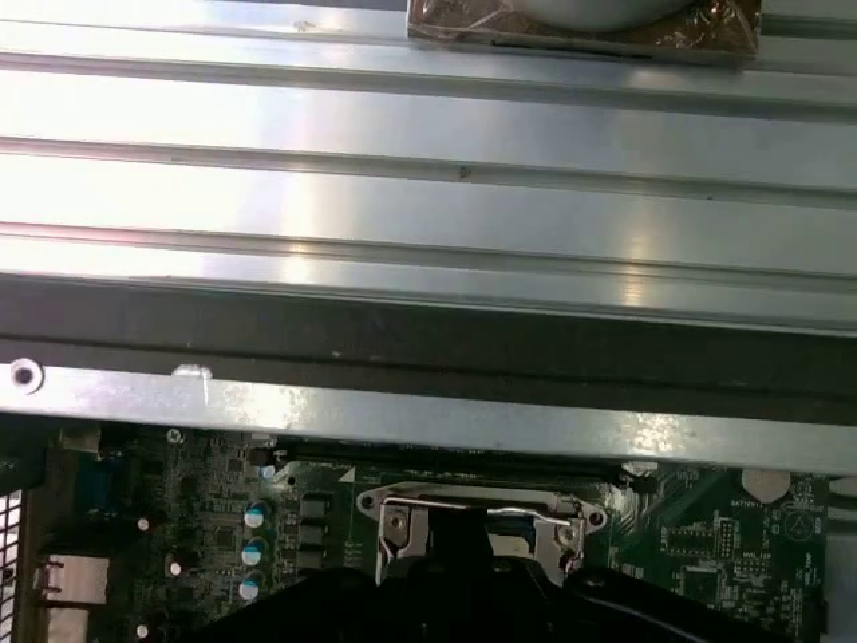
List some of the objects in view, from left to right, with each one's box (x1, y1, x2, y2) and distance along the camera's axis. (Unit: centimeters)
1. green computer motherboard: [79, 429, 828, 642], 21.8 cm
2. white rounded object: [238, 579, 260, 601], 21.0 cm
3. white rounded object: [241, 539, 265, 567], 20.9 cm
4. white rounded object: [244, 509, 265, 529], 21.0 cm
5. brown wrapped box: [408, 0, 762, 63], 23.4 cm
6. white rounded object: [741, 469, 791, 504], 21.1 cm

